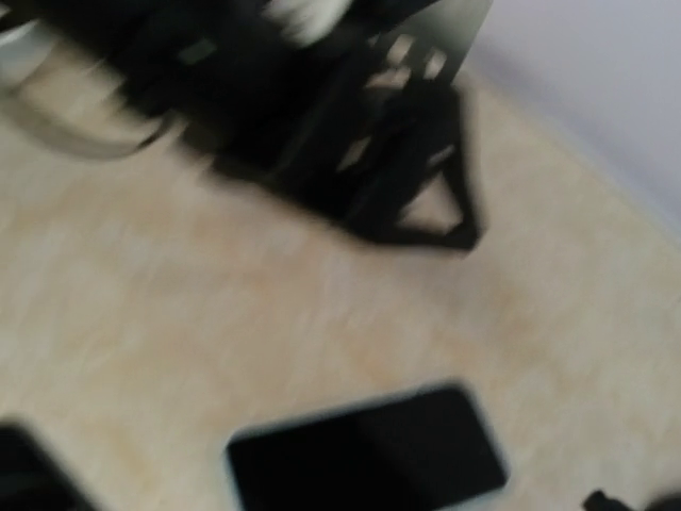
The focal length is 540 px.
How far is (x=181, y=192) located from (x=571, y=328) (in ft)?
0.958

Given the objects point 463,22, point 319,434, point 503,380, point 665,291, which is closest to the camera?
point 319,434

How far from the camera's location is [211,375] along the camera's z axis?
294 mm

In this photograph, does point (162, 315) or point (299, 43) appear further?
point (162, 315)

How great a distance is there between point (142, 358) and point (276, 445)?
0.090 m

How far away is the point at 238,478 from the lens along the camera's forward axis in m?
0.257

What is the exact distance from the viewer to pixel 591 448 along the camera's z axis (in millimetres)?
314

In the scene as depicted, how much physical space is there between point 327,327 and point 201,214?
115mm

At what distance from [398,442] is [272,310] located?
108 millimetres

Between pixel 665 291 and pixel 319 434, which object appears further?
pixel 665 291

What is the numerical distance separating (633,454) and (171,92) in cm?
34.2

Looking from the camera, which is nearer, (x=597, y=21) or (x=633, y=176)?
(x=597, y=21)

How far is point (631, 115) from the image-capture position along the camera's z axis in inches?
18.59

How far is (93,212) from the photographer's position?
0.341 meters

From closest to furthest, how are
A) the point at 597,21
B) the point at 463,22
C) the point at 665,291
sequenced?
the point at 463,22, the point at 665,291, the point at 597,21

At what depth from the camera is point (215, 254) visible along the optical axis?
34.2cm

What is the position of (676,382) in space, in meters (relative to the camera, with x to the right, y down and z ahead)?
(0.253, 0.094, 0.358)

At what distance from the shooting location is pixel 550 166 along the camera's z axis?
47.6cm

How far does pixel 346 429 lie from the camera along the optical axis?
11.27 inches

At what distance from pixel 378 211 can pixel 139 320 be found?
0.192 metres

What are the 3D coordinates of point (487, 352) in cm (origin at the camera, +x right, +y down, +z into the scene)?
(9.9, 6.3, 34.1)

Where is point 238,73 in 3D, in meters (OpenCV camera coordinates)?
(-0.032, -0.060, 0.173)

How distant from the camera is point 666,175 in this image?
473 mm
